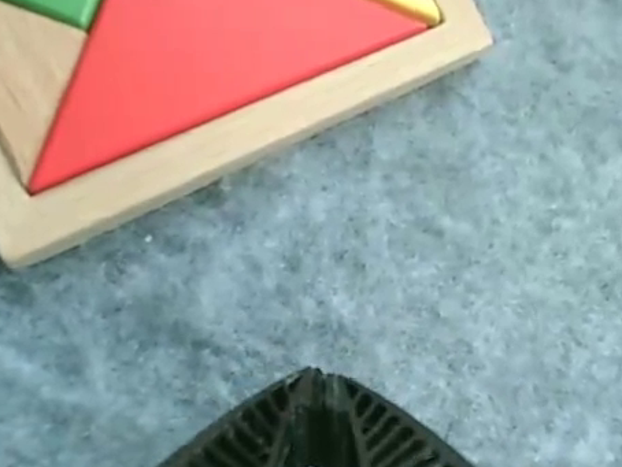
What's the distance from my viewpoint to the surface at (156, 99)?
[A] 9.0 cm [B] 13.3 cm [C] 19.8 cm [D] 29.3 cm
[B]
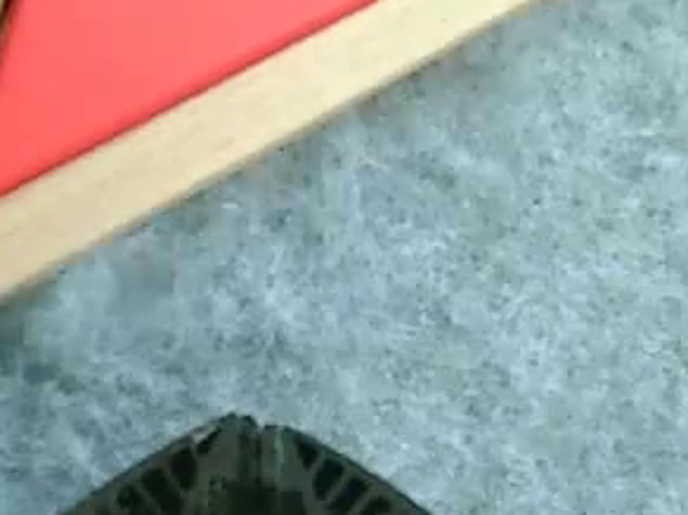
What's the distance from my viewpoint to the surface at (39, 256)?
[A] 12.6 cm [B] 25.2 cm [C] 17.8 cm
[A]
